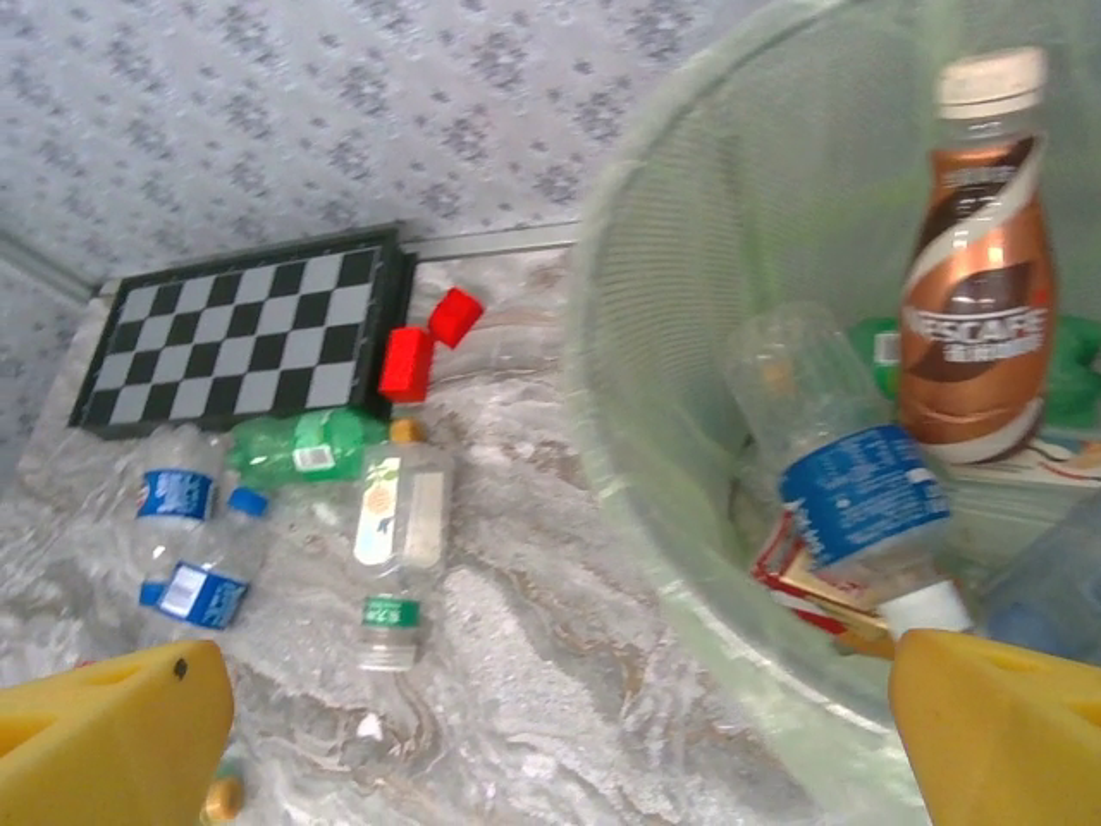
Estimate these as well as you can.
**If only a small patch of counter is free, is the brown Nescafe bottle at pixel (976,327) the better one to put there rather than the white cap at pixel (991,85)?**
no

**If paint floods the photo upward from the bottom, does the brown Nescafe bottle at pixel (976,327) stay clear of it longer than the white cap at pixel (991,85)?**
no

**Would a computed width ratio of the brown Nescafe bottle at pixel (976,327) over the white cap at pixel (991,85) below one be a mistake?**
yes

**If the robot kept only the right half of the image, would the white cap at pixel (991,85) still be visible?**
yes

**Gust hitting the brown Nescafe bottle at pixel (976,327) on its outward-facing side: would it move left or right in the photo?**
left

**If the picture were mirrored top-to-bottom, would the brown Nescafe bottle at pixel (976,327) then sit nearer the top edge than the white cap at pixel (991,85)?**
yes

